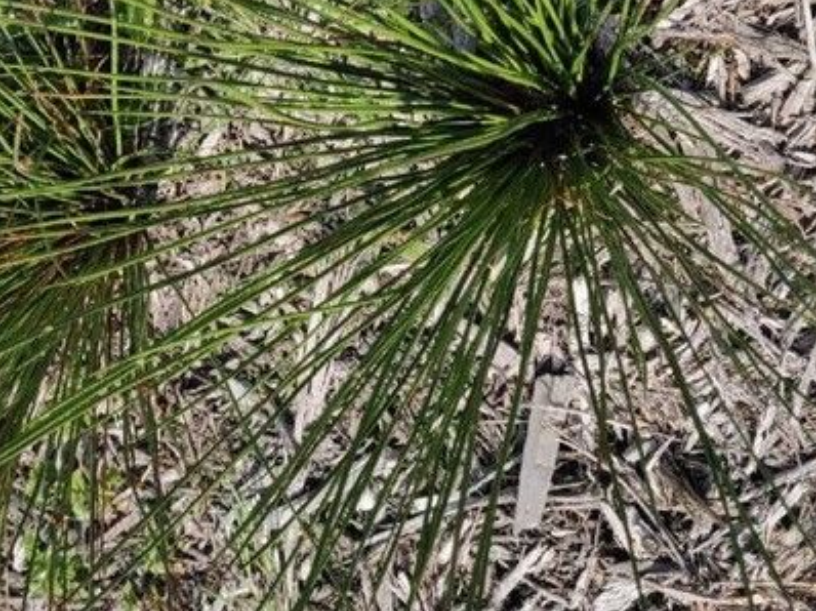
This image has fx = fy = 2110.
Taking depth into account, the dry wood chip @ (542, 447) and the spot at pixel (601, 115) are 21 cm apart.
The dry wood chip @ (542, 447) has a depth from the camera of 118 cm.
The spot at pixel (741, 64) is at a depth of 114 cm.
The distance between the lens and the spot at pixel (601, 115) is 108 cm.
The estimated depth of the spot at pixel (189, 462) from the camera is 123 cm.
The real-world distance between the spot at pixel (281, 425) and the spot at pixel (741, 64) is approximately 34 cm.
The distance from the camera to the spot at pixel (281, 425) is 124 cm.
